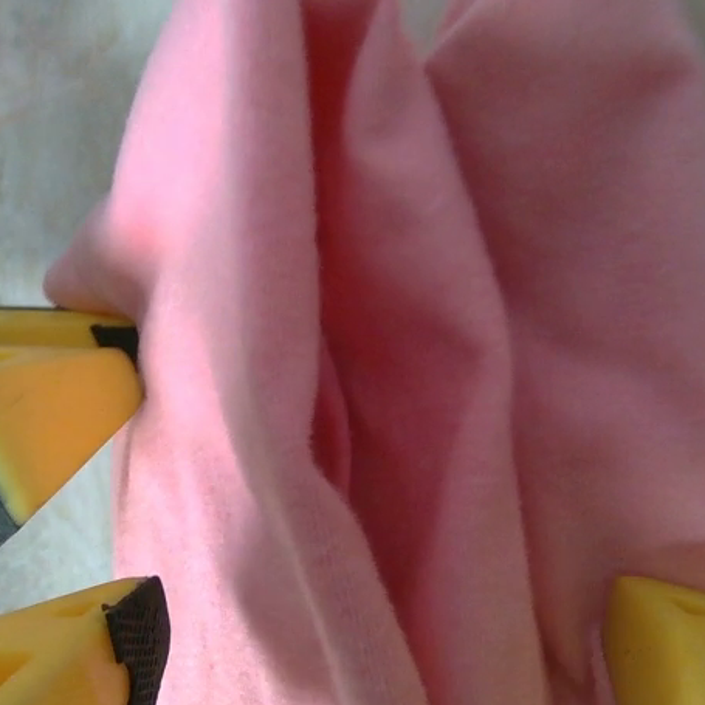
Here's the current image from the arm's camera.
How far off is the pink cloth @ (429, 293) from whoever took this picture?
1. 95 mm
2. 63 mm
1.
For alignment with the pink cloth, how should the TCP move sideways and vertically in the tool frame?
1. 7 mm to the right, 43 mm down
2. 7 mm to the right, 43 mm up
2.
